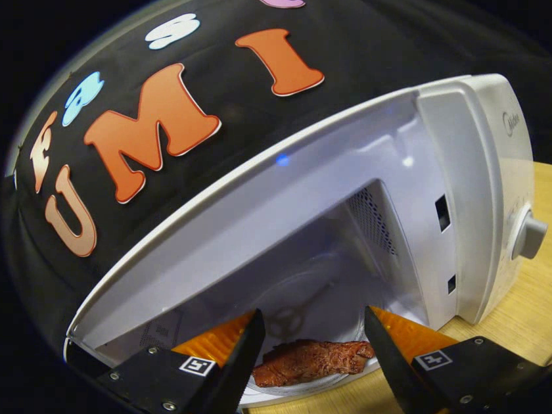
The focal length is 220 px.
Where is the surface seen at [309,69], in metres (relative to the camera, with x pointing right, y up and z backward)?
(0.074, 0.463, -0.483)

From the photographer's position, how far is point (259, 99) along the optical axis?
1.596 ft

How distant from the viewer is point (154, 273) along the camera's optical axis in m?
0.069

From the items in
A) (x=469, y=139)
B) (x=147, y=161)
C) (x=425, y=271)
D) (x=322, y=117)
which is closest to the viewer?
(x=469, y=139)

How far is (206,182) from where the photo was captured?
0.516 m

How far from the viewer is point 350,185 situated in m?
0.073

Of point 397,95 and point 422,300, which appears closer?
point 397,95

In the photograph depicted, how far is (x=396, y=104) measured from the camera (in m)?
0.066

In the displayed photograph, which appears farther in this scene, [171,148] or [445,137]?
[171,148]

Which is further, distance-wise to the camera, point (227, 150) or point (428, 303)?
point (227, 150)

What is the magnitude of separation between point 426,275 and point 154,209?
23.50 inches

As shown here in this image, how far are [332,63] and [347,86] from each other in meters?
0.105

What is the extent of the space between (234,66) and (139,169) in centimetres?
40.2

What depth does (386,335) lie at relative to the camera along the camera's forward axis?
0.083 metres

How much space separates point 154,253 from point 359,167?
85mm

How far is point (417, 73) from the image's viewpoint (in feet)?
1.662

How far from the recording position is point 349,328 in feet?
0.559

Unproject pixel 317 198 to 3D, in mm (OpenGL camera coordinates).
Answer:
(14, 3, -72)

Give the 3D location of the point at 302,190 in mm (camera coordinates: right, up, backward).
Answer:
(9, 6, -70)

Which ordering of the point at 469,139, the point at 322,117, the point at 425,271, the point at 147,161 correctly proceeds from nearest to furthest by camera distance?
the point at 469,139
the point at 425,271
the point at 147,161
the point at 322,117

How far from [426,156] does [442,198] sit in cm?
2.8

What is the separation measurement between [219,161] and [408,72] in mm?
759

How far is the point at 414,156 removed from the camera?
0.242ft
